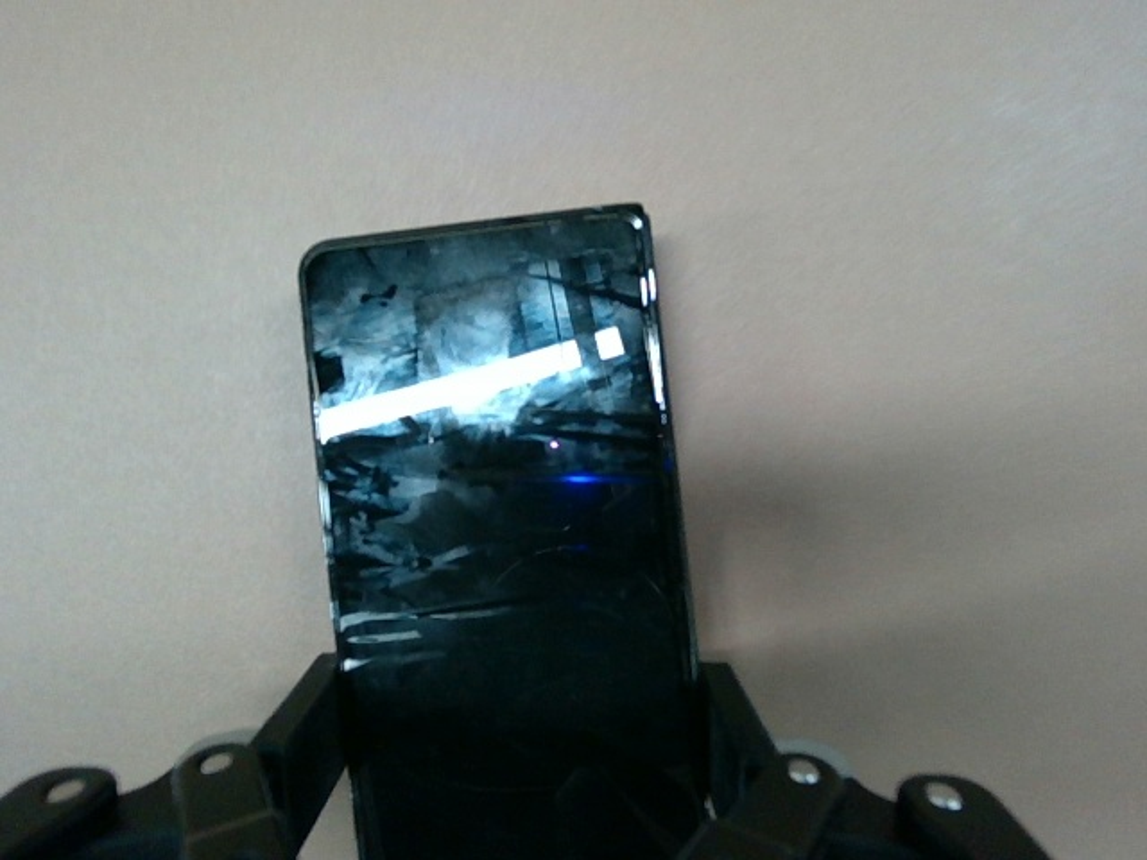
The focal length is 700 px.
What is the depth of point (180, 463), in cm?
16.1
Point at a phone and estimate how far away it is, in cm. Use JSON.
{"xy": [499, 500], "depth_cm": 13.7}
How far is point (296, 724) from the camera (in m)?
0.124
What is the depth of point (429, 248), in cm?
13.6
